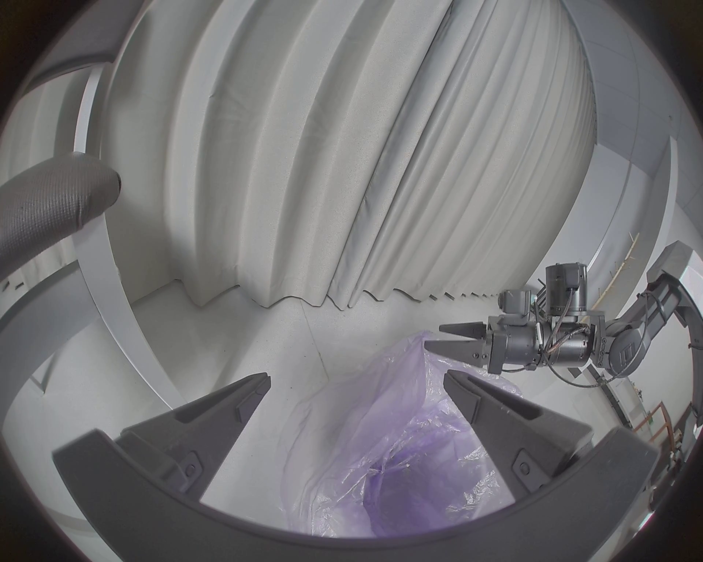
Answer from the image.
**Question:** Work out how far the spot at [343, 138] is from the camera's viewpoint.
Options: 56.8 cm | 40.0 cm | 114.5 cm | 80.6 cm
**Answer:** 40.0 cm

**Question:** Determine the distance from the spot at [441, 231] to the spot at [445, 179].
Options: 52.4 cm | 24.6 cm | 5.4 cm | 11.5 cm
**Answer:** 24.6 cm

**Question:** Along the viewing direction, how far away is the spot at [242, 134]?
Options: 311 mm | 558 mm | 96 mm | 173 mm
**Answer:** 311 mm

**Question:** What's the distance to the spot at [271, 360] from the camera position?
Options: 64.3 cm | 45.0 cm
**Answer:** 45.0 cm

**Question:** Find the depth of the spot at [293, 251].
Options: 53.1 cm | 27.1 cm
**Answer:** 53.1 cm

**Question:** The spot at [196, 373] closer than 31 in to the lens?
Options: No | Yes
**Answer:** Yes

